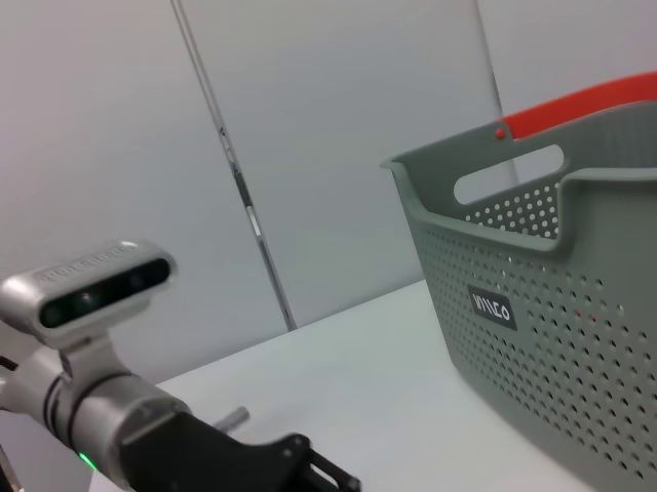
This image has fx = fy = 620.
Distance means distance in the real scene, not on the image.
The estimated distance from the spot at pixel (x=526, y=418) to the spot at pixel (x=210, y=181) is 483 mm.
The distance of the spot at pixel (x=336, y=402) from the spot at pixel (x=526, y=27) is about 538 mm.
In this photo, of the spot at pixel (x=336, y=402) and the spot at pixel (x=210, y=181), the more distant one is the spot at pixel (x=210, y=181).
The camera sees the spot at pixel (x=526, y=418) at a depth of 408 mm.
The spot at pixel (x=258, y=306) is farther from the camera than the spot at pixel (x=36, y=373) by 392 mm.
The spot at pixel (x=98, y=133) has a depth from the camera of 718 mm.
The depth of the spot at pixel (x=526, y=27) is 798 mm.
